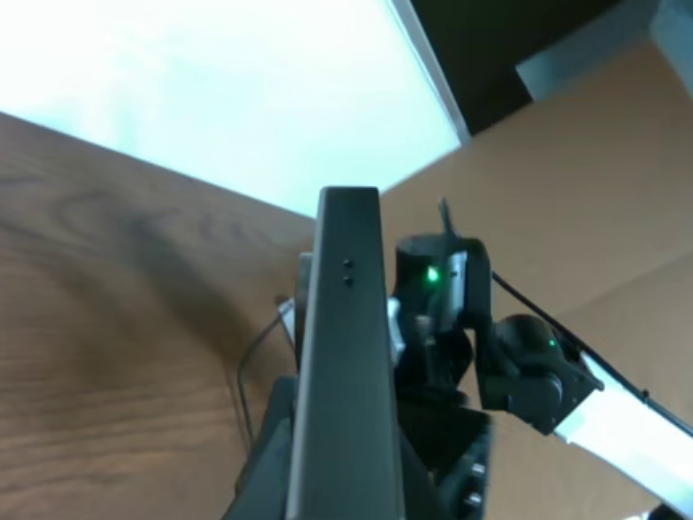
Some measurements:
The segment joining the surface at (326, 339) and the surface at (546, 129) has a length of 1098 mm.
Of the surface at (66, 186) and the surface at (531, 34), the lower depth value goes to the surface at (66, 186).
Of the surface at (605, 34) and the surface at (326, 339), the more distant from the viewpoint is the surface at (605, 34).
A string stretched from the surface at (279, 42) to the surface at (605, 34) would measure 773 mm.
